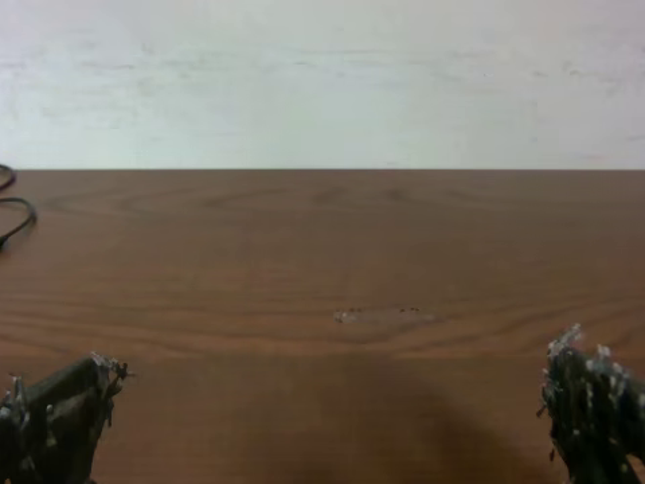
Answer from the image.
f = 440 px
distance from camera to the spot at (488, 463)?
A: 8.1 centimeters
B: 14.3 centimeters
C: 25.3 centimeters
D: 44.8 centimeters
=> C
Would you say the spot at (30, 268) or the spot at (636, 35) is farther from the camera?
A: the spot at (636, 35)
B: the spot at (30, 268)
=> A
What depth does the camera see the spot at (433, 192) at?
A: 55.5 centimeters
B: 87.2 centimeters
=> A
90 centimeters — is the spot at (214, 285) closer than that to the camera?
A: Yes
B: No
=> A
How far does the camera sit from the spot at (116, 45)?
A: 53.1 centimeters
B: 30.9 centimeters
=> A
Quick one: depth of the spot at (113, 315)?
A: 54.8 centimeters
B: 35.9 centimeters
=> B
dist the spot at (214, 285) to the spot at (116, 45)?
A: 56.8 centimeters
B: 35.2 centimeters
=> B
